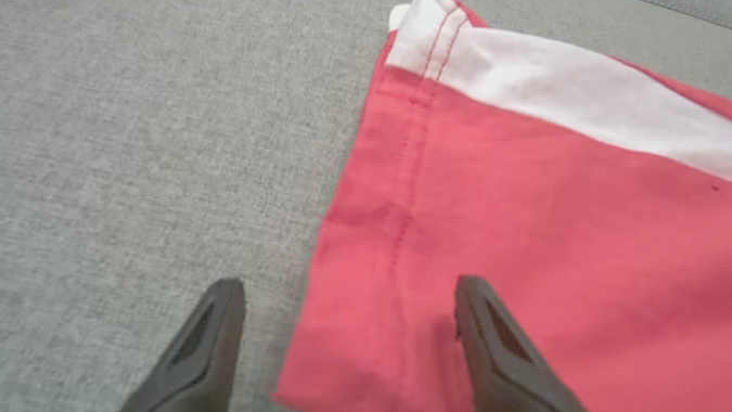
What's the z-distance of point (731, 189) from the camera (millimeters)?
164 millimeters.
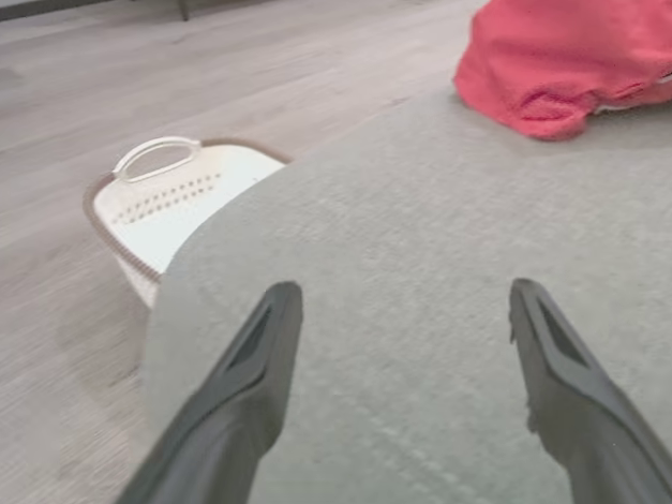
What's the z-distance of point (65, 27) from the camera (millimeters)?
1633 millimeters.
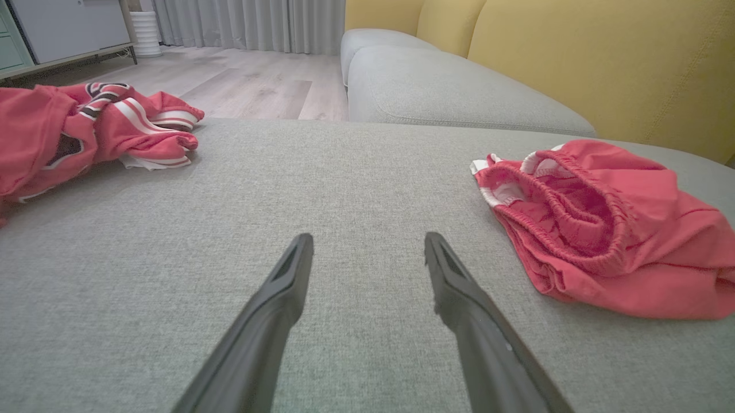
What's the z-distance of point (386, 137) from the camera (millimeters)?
342 millimeters.
